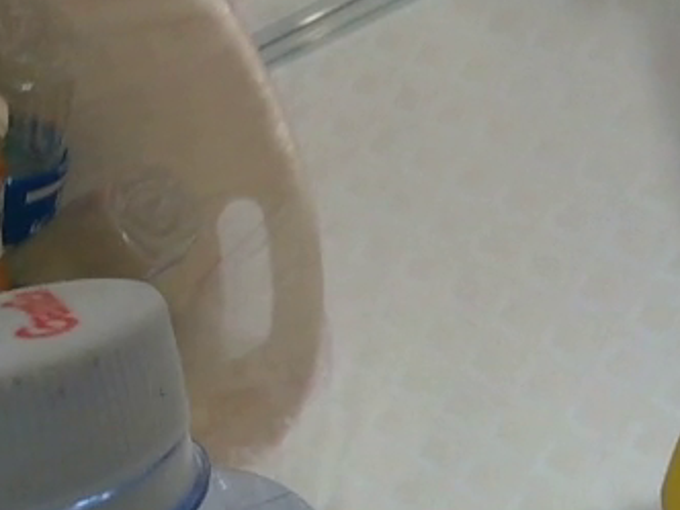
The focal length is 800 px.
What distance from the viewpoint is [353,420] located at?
0.805 metres

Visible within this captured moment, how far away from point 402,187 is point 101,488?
0.734m

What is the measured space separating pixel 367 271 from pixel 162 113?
0.422m

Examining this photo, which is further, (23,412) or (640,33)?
(640,33)

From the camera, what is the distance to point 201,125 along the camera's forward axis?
41.6 centimetres

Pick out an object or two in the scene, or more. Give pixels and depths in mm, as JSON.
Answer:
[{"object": "peach bin", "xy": [218, 70], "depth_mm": 408}, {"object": "pale cap", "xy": [13, 408], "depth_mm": 77}]

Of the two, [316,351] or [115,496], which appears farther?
[316,351]

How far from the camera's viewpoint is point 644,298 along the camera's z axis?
707mm

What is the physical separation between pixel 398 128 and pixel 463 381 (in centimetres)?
25.5

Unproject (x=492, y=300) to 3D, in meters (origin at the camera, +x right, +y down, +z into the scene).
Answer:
(0.138, 0.040, 0.760)

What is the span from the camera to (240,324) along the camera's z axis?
0.385 metres

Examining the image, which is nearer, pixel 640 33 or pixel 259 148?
pixel 259 148

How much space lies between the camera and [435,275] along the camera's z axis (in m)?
0.784

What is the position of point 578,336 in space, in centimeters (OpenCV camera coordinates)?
(20.5, 7.0, 72.6)

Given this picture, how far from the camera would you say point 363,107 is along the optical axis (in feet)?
2.721

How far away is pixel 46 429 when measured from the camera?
0.079 meters

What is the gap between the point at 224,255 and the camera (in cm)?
40.6

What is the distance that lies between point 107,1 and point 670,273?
0.520m
